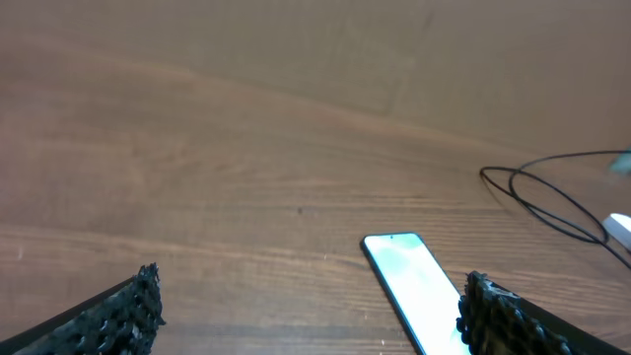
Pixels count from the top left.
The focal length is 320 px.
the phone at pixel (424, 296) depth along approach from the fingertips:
14.4cm.
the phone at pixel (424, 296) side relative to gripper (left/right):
Right.
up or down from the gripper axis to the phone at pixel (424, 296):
Down.
